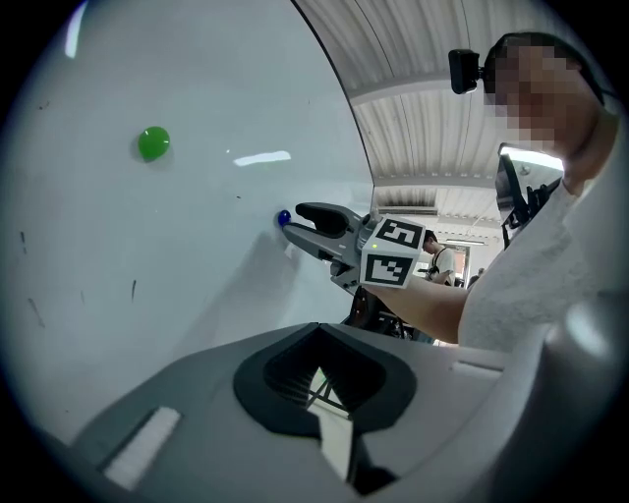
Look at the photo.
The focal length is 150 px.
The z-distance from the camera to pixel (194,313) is 13.6 cm.
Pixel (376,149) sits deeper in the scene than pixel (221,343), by 175.4 cm.
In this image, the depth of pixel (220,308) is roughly 16.9 cm.
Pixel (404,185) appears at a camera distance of 230.0 cm.
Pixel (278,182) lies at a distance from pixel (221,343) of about 26.4 cm.
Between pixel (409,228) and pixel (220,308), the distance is 26.3 cm.
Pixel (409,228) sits 16.4 cm from the camera.
